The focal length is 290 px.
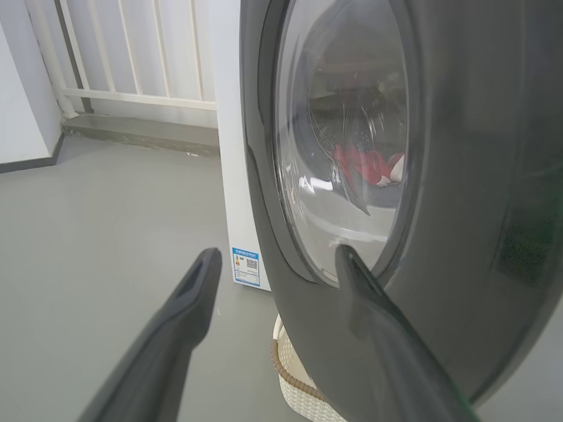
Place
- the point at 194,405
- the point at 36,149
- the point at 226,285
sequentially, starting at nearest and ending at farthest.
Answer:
1. the point at 194,405
2. the point at 226,285
3. the point at 36,149

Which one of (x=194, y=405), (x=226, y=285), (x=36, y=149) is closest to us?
(x=194, y=405)

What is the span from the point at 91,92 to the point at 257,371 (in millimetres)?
1397

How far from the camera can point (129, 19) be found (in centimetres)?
109.6

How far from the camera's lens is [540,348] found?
0.60 metres

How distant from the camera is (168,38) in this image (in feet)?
3.61

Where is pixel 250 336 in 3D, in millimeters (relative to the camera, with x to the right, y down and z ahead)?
(-64, 262, 585)

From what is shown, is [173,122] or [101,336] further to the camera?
[173,122]

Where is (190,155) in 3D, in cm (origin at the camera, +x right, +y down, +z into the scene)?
(-39.2, -24.1, 125.4)

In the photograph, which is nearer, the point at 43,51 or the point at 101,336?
the point at 101,336

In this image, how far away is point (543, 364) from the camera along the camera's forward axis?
568 mm

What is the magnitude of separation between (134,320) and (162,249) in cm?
21.4

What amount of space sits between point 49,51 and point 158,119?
0.48m

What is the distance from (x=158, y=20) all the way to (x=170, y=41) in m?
0.08

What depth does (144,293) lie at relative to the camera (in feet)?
2.09

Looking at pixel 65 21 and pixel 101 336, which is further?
pixel 65 21

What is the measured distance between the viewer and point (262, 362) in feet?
1.78

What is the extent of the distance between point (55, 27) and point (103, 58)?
8.07 inches

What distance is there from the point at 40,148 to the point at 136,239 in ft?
2.17

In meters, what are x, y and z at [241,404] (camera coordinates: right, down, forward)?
(-0.069, 0.337, 0.477)

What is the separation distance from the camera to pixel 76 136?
1347mm

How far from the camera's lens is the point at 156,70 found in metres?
1.18

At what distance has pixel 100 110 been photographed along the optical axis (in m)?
1.38
